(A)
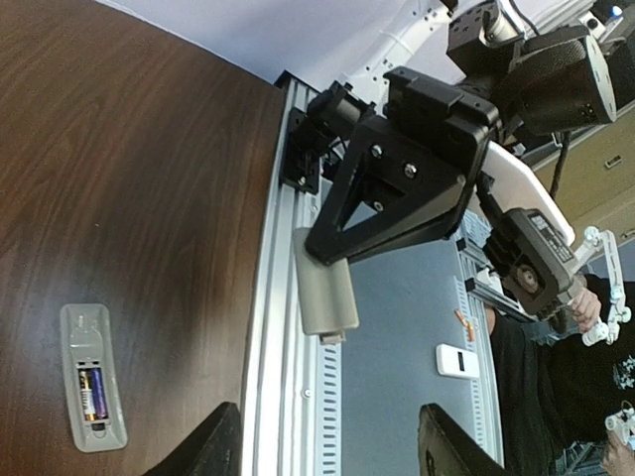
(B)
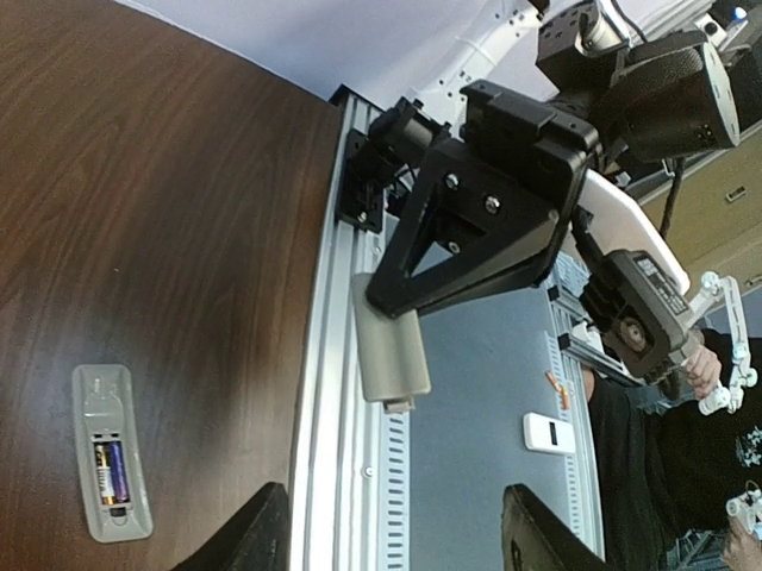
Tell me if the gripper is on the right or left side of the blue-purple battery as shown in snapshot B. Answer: Right.
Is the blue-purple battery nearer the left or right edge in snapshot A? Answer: Left.
